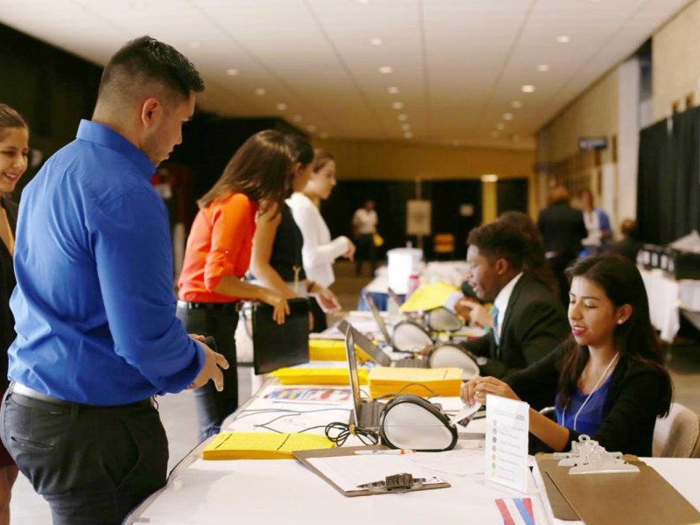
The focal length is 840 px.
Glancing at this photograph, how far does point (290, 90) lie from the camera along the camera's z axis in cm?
1404

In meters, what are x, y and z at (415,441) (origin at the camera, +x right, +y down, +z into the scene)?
(0.16, 0.44, 2.05)

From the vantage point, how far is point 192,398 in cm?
584

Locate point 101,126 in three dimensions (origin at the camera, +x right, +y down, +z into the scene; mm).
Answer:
(-480, -263, 1628)

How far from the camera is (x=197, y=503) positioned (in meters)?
1.69

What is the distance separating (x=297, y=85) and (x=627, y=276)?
1168 cm

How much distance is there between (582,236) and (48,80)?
675 centimetres

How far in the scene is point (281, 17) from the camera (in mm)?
8810

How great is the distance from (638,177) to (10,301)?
9.82 m

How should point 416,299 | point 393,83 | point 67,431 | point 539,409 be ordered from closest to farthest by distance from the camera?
point 67,431, point 539,409, point 416,299, point 393,83

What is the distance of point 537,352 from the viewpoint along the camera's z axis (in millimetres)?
2920

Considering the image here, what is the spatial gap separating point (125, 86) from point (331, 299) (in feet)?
8.60

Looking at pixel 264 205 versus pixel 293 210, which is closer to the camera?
pixel 264 205

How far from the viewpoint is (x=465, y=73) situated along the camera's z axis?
41.1 feet

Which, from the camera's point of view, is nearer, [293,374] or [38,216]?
[38,216]

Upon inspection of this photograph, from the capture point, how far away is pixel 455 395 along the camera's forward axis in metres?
2.72

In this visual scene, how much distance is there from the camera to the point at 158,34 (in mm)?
9603

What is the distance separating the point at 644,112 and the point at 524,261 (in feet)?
29.3

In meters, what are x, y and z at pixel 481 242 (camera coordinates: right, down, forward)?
(0.51, -0.08, 3.26)

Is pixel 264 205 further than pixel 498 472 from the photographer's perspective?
Yes

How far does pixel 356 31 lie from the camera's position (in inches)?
376

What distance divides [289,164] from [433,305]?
1.24 metres

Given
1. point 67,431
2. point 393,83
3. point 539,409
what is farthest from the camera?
point 393,83
